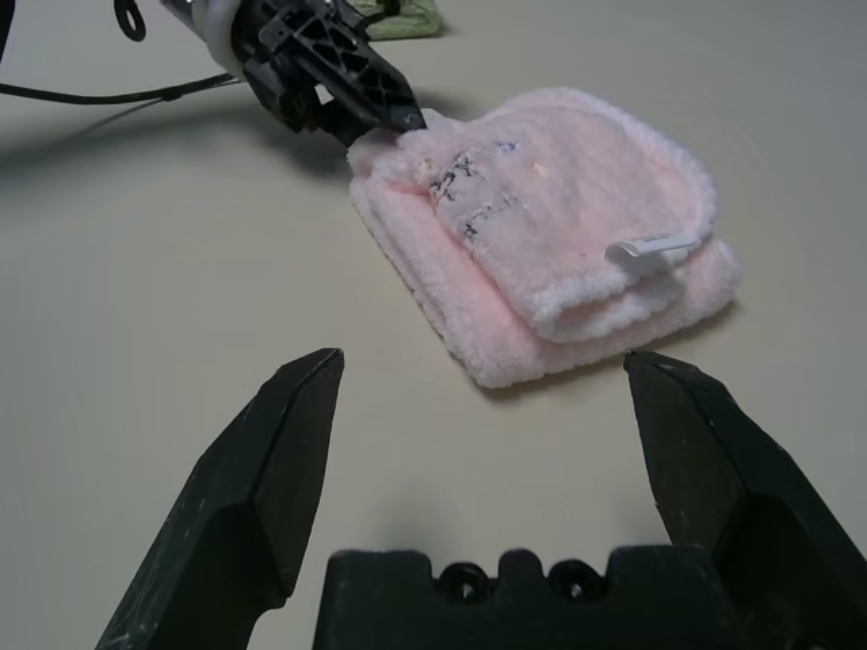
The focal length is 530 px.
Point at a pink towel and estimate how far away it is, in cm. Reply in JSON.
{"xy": [512, 217], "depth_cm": 21.7}
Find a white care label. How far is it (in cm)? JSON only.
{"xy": [648, 244], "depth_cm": 20.4}
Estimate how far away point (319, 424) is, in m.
0.11
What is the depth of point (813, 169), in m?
0.33
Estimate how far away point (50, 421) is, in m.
0.17
